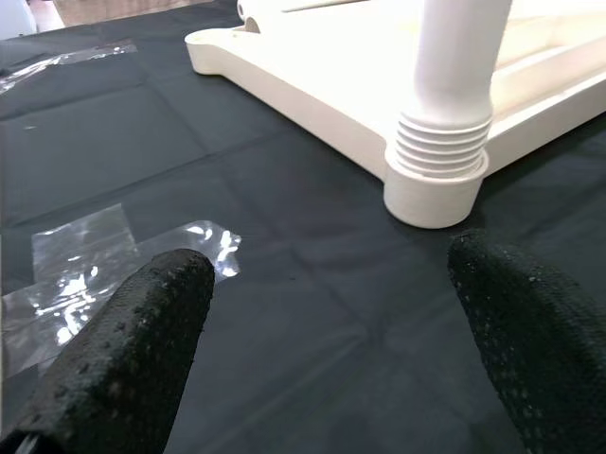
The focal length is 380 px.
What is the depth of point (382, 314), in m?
0.20
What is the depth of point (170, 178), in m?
0.31
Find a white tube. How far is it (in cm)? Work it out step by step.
Location: (436, 158)
Edges: (405, 105), (490, 117)
Size in the image = sqrt((490 - 405)**2 + (117 - 105)**2) = 86 px
Actual size ~ 4.3 cm
Depth = focal length * actual size / size in the image = 380 * 4.3 / 86 = 19.0 cm
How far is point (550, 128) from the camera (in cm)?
28.4
